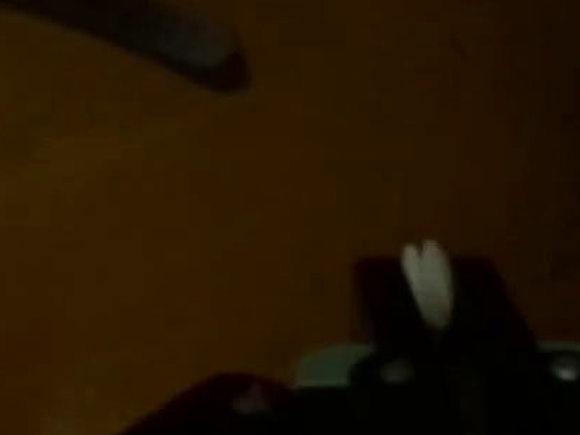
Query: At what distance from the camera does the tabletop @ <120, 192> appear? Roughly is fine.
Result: Around 271 mm
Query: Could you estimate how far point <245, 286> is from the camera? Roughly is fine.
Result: Around 281 mm
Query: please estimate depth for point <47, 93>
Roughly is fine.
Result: Around 263 mm
